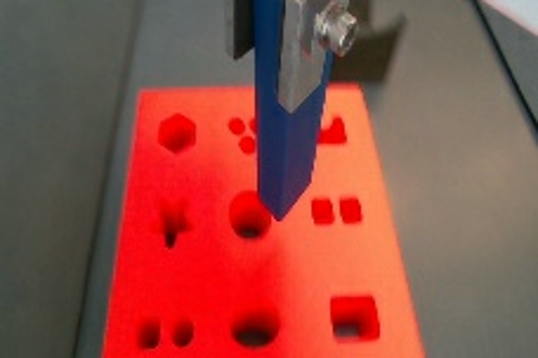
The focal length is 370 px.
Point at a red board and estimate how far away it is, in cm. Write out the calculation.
Pixel: (225, 314)
Opposite edges: (117, 263), (400, 256)
Apparent span = √((400 - 117)² + (263 - 256)²) = 283 px
Real span ≈ 22.8 cm
Depth = focal length · real span / apparent span = 370 · 22.8 / 283 = 29.8 cm
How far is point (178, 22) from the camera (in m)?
0.510
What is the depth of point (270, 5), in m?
0.131
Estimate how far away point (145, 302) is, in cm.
27.8
